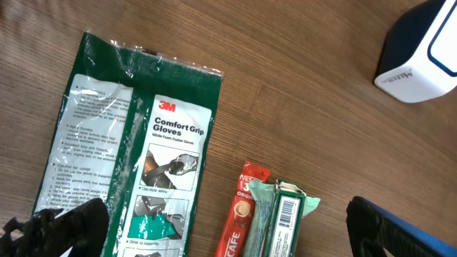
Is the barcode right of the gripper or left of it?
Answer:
right
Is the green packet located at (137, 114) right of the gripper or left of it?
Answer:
left
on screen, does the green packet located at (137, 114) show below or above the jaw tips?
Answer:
above
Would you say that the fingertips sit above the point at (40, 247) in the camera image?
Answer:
yes
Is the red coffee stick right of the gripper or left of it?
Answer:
right
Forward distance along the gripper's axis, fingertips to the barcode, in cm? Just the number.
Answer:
8.1
